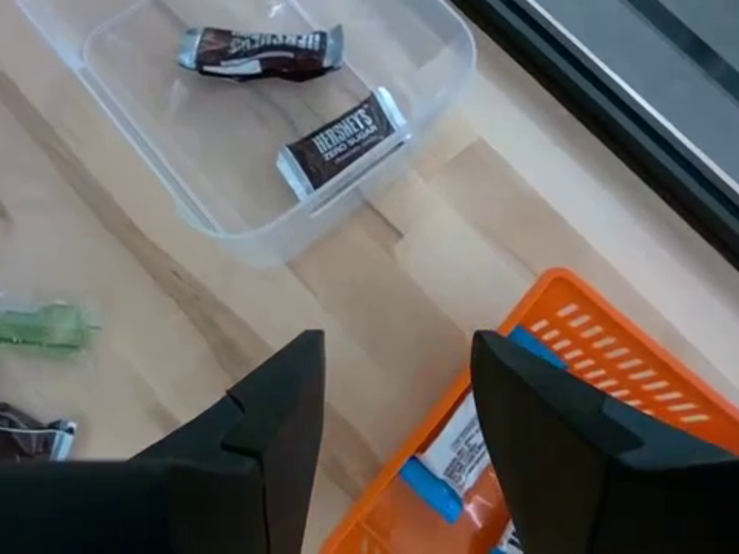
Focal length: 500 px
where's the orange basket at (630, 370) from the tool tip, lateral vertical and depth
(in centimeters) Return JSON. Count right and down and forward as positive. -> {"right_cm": 10.7, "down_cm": 6.1, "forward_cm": 9.6}
